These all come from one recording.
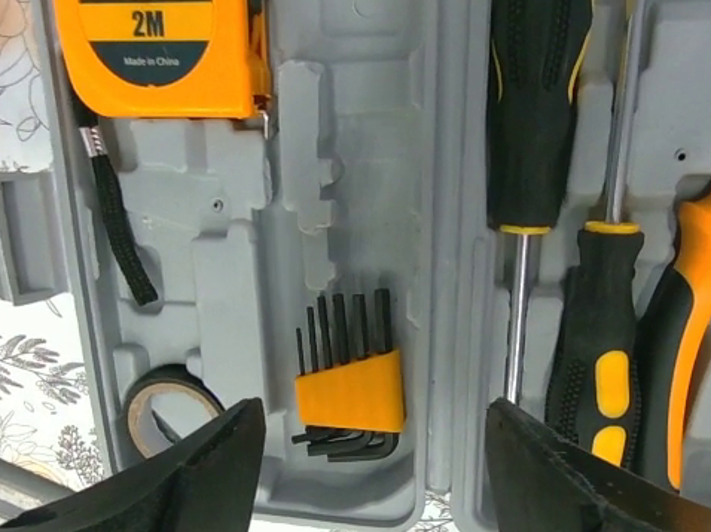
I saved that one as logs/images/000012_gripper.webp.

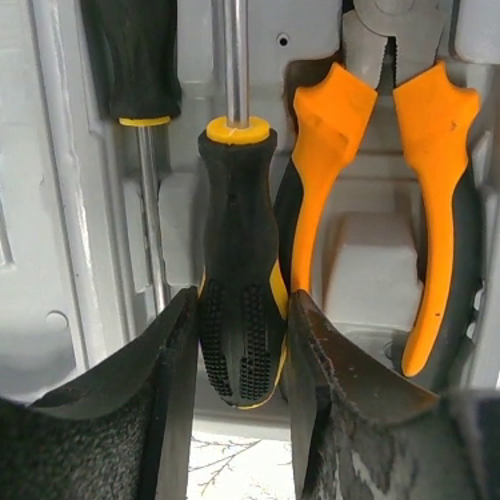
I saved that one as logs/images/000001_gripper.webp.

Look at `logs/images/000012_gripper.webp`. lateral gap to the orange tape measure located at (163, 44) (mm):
left: 60
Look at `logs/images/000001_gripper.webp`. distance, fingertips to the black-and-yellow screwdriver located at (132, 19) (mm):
81
